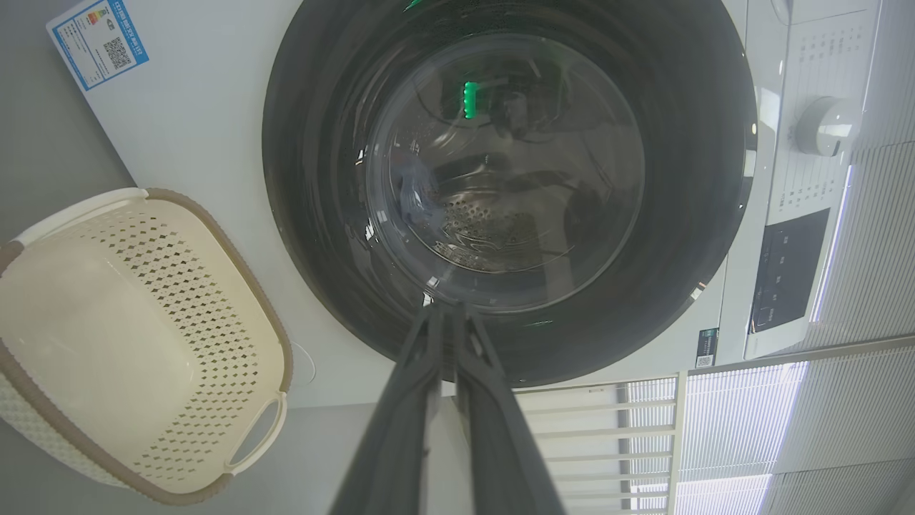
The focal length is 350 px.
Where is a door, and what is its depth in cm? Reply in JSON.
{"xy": [322, 142], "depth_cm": 34.9}
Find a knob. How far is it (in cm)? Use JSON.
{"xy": [823, 125], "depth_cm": 31.5}
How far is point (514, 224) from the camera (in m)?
0.405
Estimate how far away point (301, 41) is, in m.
0.303
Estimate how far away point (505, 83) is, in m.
0.338
